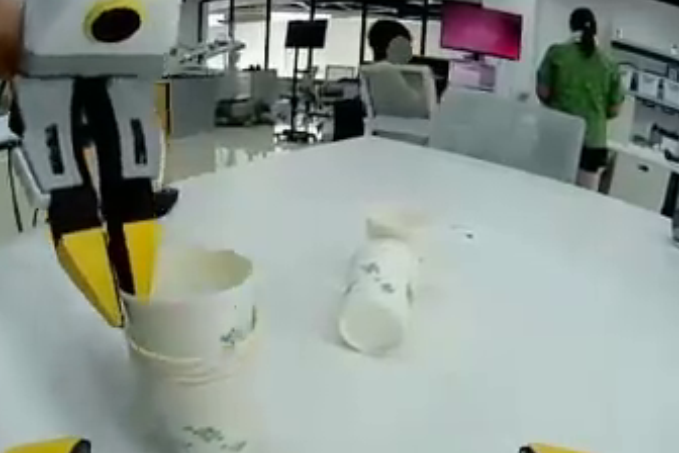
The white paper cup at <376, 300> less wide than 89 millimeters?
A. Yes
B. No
A.
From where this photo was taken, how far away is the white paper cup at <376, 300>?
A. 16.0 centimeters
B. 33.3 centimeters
B.
